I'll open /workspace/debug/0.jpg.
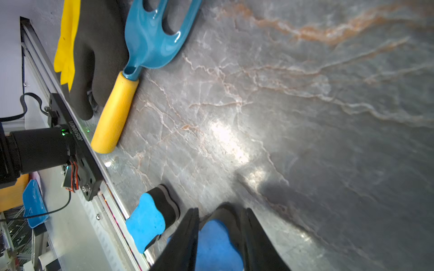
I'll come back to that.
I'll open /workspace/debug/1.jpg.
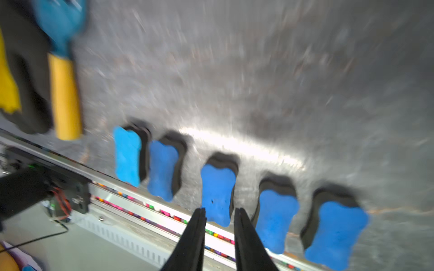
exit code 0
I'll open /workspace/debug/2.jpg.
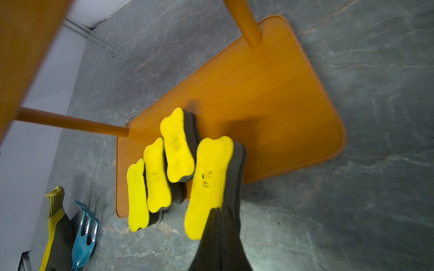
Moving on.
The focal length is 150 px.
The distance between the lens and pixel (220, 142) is eleven centimetres.
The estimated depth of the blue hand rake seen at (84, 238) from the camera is twenty-seven centimetres.
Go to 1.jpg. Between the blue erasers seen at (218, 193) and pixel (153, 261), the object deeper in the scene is pixel (153, 261).
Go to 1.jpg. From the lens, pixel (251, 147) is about sixteen centimetres away.
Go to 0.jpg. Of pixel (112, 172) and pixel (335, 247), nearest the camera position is pixel (335, 247).
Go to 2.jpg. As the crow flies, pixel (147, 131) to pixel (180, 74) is nine centimetres.
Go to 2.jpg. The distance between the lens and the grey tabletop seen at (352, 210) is ten centimetres.
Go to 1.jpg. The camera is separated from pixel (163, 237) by twenty-four centimetres.
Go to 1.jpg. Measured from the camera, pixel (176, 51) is sixteen centimetres away.
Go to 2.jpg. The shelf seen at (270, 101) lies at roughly fourteen centimetres from the camera.
